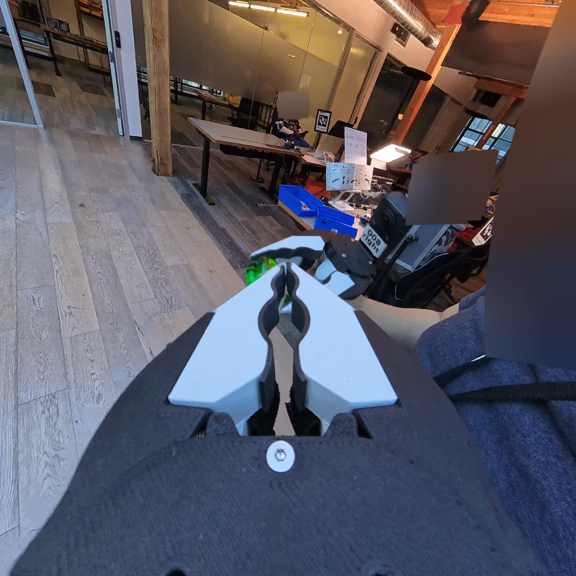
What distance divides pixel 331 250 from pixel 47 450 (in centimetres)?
139.5

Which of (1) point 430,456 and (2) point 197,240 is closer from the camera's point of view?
(1) point 430,456

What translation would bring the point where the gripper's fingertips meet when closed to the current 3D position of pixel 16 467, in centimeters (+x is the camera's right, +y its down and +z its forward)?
(-101.8, 68.7, 75.4)

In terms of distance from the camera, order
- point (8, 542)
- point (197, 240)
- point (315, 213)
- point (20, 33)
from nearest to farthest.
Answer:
point (8, 542)
point (315, 213)
point (197, 240)
point (20, 33)

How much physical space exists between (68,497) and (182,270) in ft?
6.736

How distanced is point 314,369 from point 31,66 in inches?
329.40

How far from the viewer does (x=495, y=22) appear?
12.509 ft

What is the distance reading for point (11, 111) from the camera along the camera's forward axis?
3.227m

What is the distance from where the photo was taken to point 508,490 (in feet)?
0.535

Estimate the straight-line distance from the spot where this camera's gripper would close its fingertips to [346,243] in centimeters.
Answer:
19.1

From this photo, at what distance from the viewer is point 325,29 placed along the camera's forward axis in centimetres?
429.6

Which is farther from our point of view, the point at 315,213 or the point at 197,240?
the point at 197,240

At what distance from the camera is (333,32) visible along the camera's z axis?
4.385 metres

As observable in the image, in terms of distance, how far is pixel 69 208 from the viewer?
6.889 feet

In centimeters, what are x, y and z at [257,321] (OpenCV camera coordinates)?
(-1.2, 1.3, 9.2)

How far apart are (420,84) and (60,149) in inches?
238.12

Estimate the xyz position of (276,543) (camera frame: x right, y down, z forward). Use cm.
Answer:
(-0.2, 4.2, 4.0)

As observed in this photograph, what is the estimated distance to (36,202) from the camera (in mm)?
2027

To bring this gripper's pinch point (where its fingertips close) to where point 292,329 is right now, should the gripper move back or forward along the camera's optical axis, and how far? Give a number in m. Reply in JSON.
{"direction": "forward", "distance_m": 1.667}

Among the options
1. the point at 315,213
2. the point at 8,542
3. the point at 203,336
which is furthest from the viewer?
the point at 315,213

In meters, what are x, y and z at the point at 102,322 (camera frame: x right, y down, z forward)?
(-1.091, 0.200, 1.421)

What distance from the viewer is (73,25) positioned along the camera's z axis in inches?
172.38

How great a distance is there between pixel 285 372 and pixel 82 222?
2.061m

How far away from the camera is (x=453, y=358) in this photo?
0.266m

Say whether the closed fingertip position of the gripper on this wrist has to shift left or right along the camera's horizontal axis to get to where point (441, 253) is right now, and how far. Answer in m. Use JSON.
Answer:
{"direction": "right", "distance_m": 0.937}

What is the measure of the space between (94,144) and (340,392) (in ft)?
14.807

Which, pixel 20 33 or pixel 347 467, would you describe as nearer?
pixel 347 467
